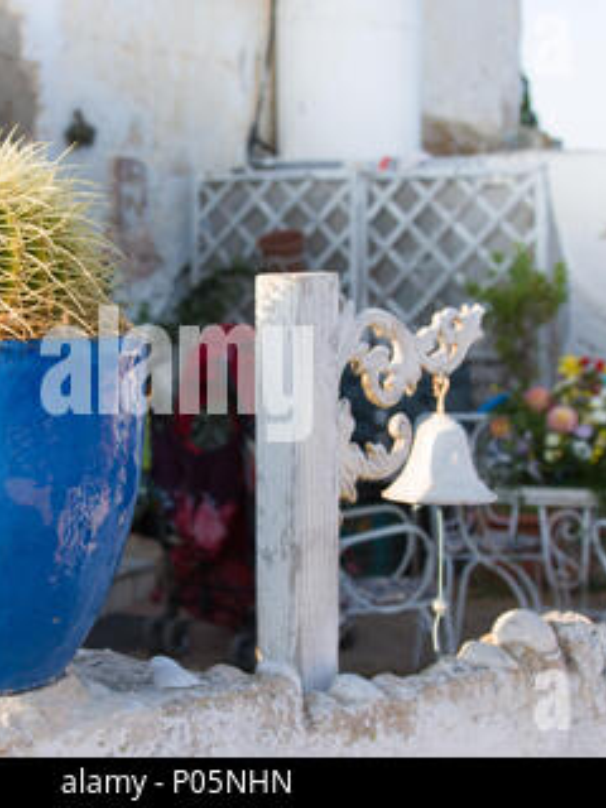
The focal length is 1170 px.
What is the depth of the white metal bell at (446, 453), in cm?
215.6
